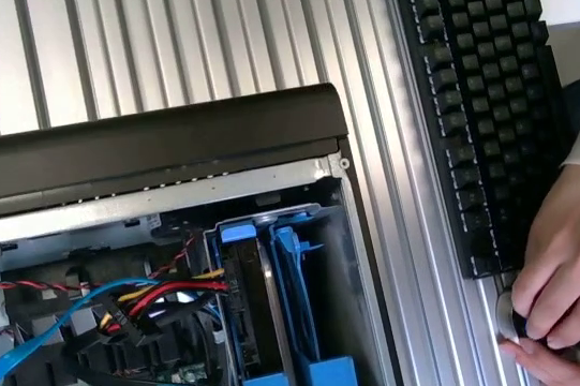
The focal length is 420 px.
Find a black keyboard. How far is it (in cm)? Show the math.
Position in the image: (476, 32)
Endpoints: (429, 129), (561, 98)
Size in pixels = √((561 − 429)² + (129 − 98)²) = 136 px
Physical size ≈ 11.9 cm
Depth = focal length × physical size / size in pixels = 420 × 11.9 / 136 = 36.8 cm
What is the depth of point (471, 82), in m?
0.353
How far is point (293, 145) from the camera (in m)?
0.192
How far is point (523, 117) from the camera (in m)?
0.364
